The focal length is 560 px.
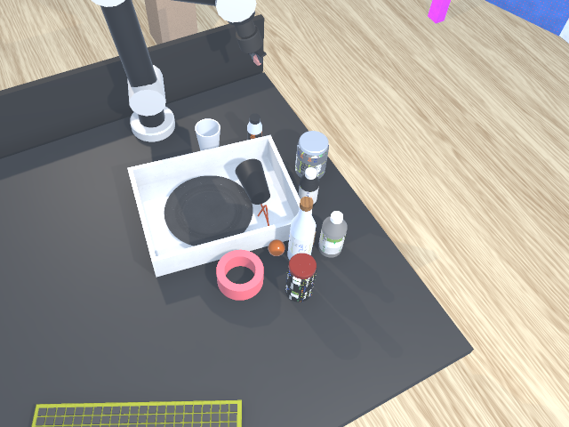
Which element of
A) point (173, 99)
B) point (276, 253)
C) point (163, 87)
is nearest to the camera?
point (276, 253)

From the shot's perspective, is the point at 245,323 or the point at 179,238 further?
the point at 179,238

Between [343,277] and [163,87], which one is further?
[163,87]

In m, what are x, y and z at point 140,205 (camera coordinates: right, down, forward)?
(-0.364, -0.019, 1.420)

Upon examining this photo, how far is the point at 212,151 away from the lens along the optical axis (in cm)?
153.5

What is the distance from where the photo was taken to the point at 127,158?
160.1cm

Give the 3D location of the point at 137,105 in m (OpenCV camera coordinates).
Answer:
(-0.399, -0.293, 1.526)

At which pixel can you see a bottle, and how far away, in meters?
[309,185], 1.457 meters

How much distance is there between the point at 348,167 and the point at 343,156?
75mm

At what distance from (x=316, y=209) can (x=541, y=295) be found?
1332mm

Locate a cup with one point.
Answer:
[207, 130]

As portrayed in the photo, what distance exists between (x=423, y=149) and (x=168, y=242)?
171.2 centimetres

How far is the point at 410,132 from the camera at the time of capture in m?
2.851

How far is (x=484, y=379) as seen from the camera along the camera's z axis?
213.5 centimetres

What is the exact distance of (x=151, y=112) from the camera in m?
1.558

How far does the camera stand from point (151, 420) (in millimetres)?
1182

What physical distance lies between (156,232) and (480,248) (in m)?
1.565

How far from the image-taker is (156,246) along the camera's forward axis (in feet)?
4.718

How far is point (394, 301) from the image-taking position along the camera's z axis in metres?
1.389
